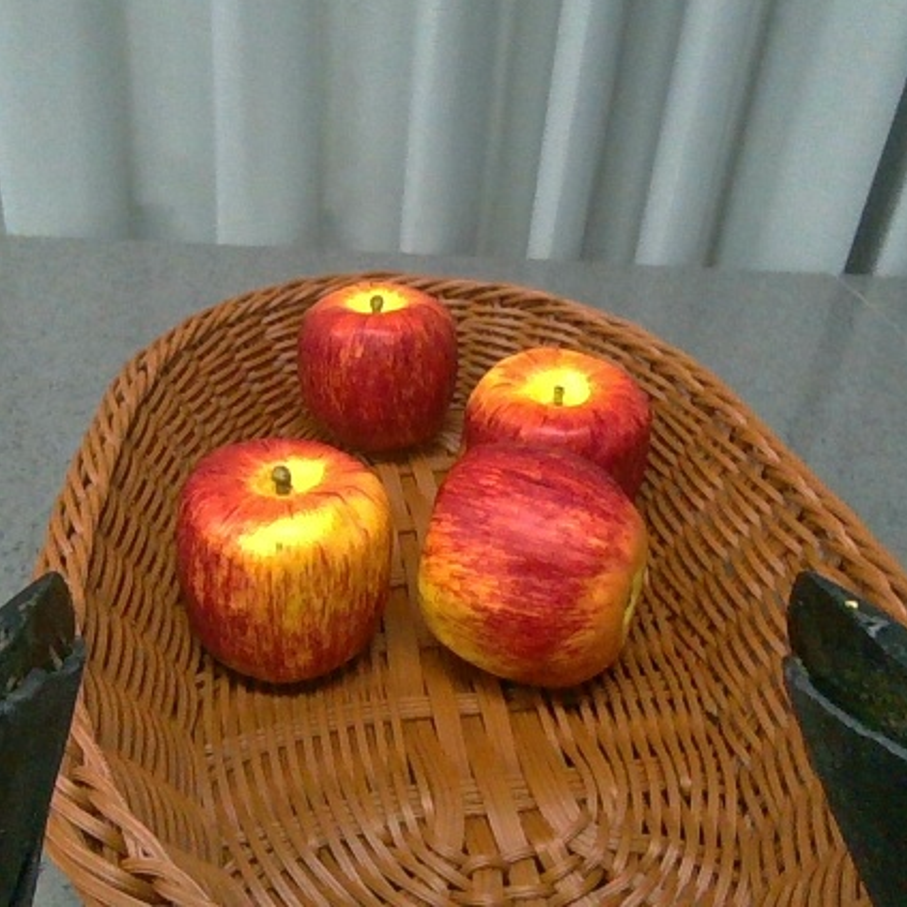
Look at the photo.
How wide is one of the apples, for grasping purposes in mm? 62
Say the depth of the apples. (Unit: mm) 235
